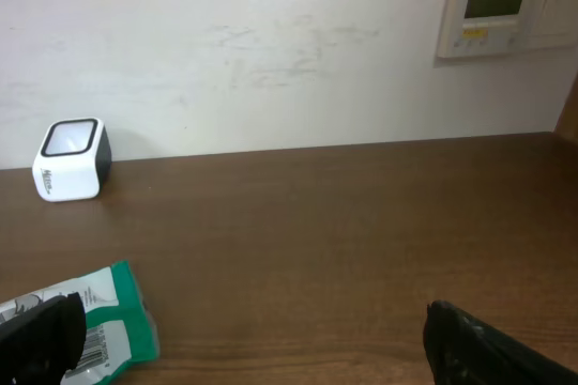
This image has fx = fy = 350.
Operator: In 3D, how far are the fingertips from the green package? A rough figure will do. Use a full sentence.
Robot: The distance separating the green package from the fingertips is 22 cm.
